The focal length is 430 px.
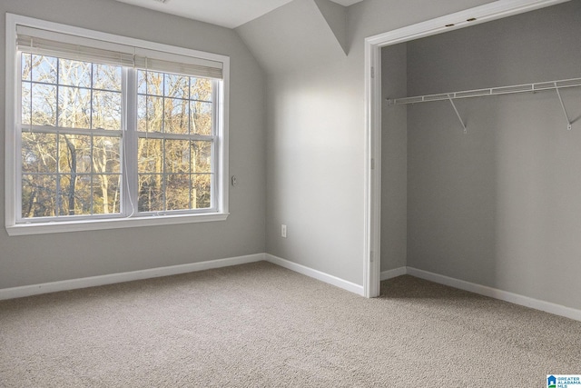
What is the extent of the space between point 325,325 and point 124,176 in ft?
7.38

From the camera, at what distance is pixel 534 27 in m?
3.27

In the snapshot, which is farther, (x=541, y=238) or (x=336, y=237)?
(x=336, y=237)

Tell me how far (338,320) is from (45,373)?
1777 mm

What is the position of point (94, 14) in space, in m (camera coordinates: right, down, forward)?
(-1.63, -1.50, 3.63)

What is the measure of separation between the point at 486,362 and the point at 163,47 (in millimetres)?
3569

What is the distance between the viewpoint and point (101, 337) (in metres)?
2.68

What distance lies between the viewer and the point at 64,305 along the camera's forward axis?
3227 mm

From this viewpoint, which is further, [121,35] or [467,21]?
[121,35]

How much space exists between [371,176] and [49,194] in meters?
2.65

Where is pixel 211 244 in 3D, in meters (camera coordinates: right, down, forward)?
(-0.81, 0.52, 4.43)

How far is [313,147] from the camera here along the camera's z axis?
163 inches

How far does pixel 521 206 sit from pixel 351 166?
1.36m

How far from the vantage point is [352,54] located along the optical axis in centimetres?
367

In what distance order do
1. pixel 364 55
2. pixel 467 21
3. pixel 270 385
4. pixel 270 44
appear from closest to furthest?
1. pixel 270 385
2. pixel 467 21
3. pixel 364 55
4. pixel 270 44

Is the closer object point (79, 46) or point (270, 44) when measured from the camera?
point (79, 46)

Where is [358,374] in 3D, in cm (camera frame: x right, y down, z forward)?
(35, 93, 225)

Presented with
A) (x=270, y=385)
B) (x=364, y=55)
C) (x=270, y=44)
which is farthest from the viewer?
(x=270, y=44)

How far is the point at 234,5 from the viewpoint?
3.80 meters

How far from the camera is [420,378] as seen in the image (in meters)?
2.21

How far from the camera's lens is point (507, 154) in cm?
348

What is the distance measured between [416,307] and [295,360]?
1.30 meters

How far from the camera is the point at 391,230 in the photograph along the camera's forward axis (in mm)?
4219
